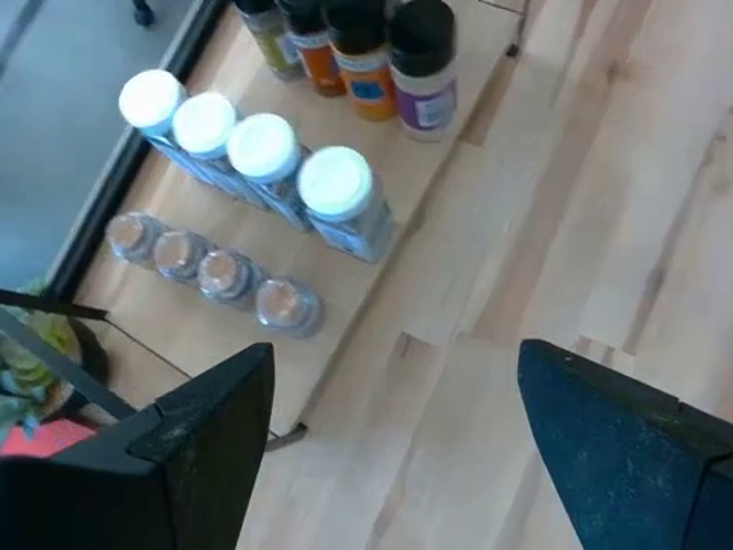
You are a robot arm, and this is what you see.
(1) Is the dark-lidded jars @ column 351, row 38 more distant from the camera than 200 mm? True or false?
Solution: True.
(2) Is the spot at column 622, row 431 more distant from the camera than 40 mm? True or false?
Solution: True.
(3) Is the spot at column 397, row 251 more distant from the camera than 1000 mm? True or false?
Solution: False.
(4) Is the spot at column 671, row 122 more distant from the camera than 190 mm? True or false?
Solution: True.
(5) Is the spot at column 214, row 164 more distant from the camera than 190 mm? True or false?
Solution: True.
(6) Is the spot at column 422, row 158 more distant from the camera than 600 mm? True or false?
Solution: False.
(7) How much is the distance from the spot at column 397, row 251 to the dark-lidded jars @ column 351, row 38, in mm? Reply in plain English.
Solution: Roughly 182 mm in a straight line.
